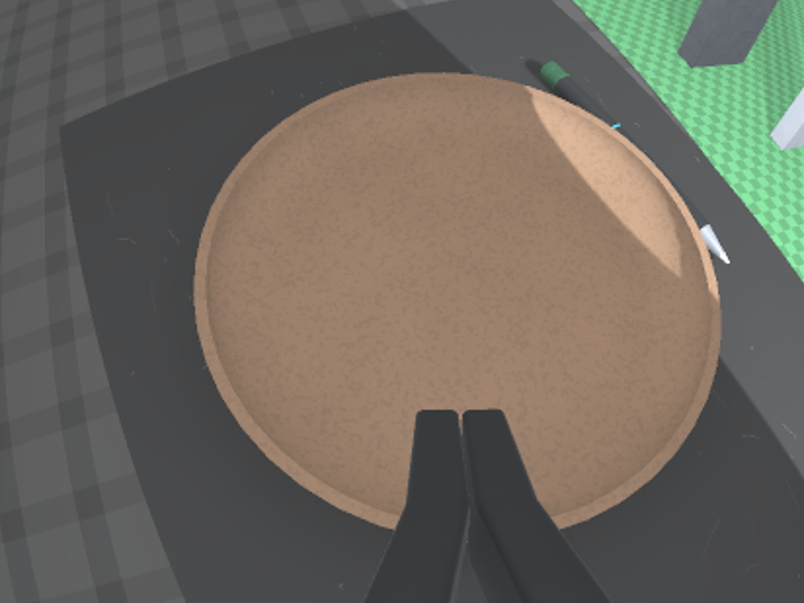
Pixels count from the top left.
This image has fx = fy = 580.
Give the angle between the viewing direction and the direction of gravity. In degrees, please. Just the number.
28
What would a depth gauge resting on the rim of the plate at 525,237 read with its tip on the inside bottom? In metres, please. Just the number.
0.015
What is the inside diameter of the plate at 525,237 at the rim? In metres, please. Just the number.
0.193
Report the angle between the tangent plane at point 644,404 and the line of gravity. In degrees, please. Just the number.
65
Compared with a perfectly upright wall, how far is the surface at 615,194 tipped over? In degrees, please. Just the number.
67
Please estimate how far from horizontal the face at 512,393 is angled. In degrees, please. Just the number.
0
